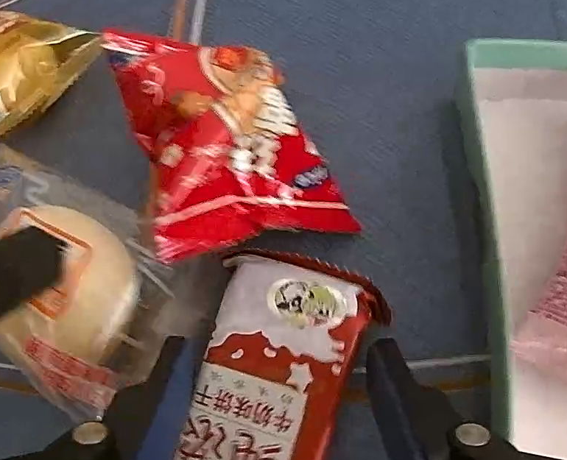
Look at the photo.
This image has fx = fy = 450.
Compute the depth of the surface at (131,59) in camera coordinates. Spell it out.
thirteen centimetres
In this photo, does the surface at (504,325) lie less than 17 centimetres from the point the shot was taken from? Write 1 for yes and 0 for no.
1
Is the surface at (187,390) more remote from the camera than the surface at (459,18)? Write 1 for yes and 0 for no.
0
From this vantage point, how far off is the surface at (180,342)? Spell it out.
eleven centimetres
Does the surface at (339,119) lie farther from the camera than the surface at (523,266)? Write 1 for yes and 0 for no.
1
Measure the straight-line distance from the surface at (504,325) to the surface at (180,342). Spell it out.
eight centimetres
